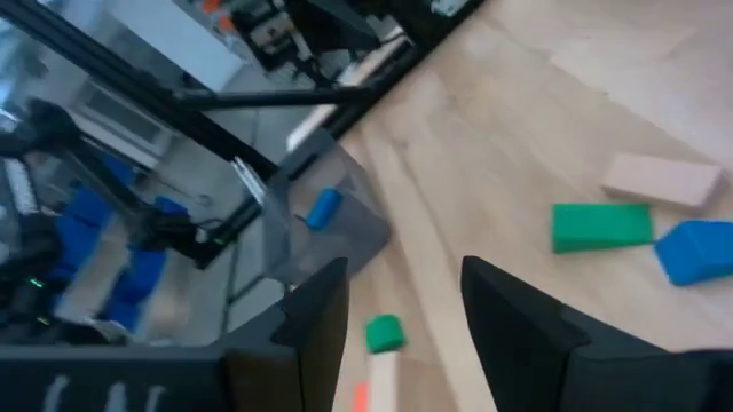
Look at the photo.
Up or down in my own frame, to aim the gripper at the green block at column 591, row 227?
You'd move down.

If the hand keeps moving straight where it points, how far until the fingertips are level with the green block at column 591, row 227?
I'd say 138 millimeters.

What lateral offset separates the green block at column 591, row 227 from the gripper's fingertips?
143 millimeters to the right, approximately.

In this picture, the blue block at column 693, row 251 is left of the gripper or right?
Right.

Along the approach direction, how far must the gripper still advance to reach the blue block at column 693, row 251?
Approximately 89 millimeters.

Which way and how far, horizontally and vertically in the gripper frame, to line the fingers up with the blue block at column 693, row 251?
The gripper should go 172 millimeters to the right and 40 millimeters down.

